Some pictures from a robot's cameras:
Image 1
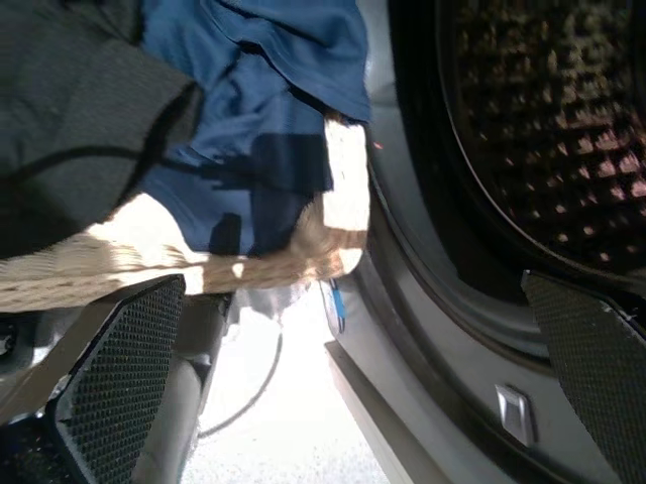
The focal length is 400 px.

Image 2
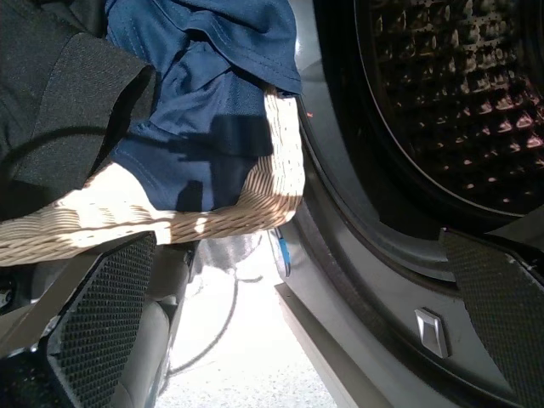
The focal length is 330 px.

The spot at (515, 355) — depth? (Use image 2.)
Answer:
about 7.8 cm
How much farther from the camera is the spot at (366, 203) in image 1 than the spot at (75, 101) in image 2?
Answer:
6.4 cm
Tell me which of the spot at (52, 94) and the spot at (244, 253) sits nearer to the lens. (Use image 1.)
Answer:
the spot at (52, 94)
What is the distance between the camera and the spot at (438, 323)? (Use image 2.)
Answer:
about 16.7 cm
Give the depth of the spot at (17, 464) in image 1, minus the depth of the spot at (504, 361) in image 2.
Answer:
-2.6 cm
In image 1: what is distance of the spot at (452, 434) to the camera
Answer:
about 23.7 cm
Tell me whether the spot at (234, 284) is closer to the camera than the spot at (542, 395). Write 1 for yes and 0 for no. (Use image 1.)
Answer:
0
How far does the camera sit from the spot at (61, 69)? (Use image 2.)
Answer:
about 21.6 cm
